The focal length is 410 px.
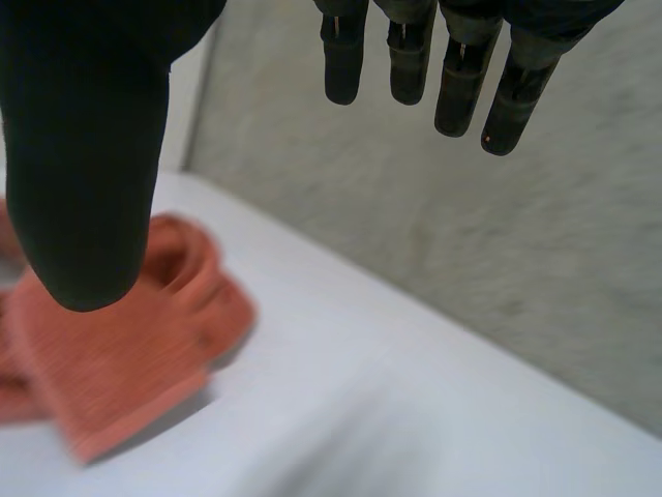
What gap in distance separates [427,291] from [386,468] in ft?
1.252

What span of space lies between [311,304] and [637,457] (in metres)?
0.454

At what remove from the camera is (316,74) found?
767 millimetres

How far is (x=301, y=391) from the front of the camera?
424 mm

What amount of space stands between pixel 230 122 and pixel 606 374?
2.720ft

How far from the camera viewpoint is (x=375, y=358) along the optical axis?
51.9 centimetres

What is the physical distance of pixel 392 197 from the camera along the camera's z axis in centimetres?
72.2

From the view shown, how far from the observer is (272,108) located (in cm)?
83.0

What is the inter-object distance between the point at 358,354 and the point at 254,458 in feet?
0.681

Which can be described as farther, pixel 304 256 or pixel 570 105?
pixel 304 256

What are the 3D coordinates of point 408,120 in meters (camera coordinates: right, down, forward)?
(0.136, -0.210, 0.686)

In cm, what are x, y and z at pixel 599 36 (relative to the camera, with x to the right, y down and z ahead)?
(36.1, -27.7, 53.6)

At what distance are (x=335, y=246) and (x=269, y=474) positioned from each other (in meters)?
0.506

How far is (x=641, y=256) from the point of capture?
1.792ft

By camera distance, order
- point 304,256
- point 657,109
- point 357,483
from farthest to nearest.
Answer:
point 304,256 > point 657,109 > point 357,483

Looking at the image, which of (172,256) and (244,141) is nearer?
(172,256)

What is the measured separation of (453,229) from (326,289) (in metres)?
0.232

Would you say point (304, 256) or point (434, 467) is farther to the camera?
point (304, 256)

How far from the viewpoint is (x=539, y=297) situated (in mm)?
620

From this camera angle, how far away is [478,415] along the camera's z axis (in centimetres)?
48.1

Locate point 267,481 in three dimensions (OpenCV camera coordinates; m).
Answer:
(-0.048, 0.189, 0.323)

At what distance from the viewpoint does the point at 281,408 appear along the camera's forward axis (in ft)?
1.299

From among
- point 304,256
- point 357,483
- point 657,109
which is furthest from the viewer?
point 304,256
